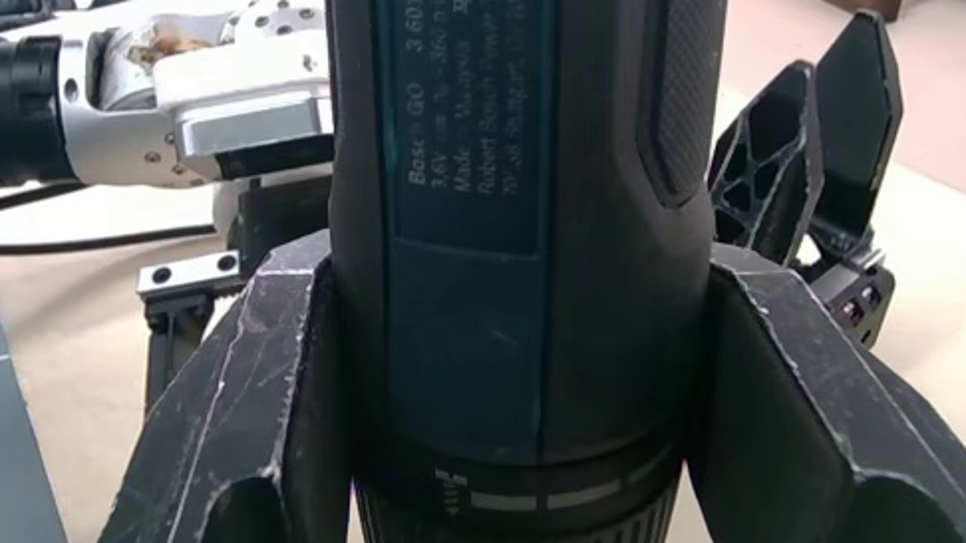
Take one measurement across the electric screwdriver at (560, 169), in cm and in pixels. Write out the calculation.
Real size ≈ 3.3 cm
Edge pixels: (334, 169), (704, 169)
Size in the image = 704 - 334 = 370 px
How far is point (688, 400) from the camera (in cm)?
7.9
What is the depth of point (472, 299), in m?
0.067
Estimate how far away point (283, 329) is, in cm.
6.9
